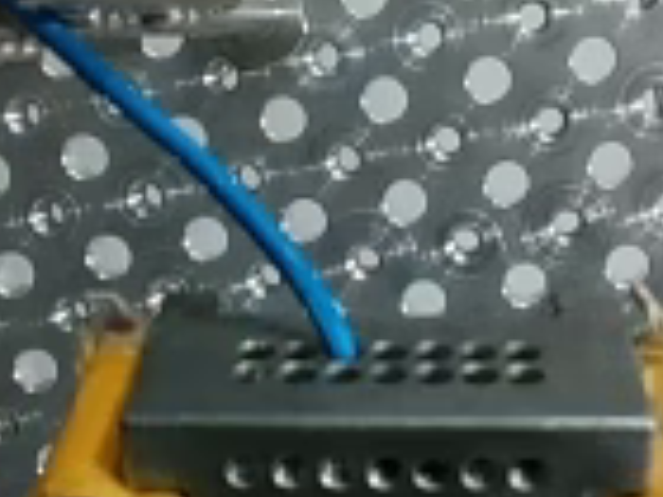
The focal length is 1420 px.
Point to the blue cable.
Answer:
(130,106)

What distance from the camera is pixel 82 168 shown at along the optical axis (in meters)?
0.30

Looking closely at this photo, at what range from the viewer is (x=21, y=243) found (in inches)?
11.75

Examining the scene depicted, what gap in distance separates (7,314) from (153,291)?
31mm

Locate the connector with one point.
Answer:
[381,423]

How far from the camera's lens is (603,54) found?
0.964 ft

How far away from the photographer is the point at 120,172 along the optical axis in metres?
0.29

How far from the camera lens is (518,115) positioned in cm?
29.8

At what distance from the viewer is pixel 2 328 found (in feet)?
0.99

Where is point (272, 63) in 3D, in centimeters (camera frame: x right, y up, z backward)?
(-1.2, 3.9, -30.3)

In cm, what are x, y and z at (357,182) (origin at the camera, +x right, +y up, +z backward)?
(0.6, 1.4, -30.5)

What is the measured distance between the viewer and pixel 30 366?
0.30 meters

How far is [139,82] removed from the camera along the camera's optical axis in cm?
30.6
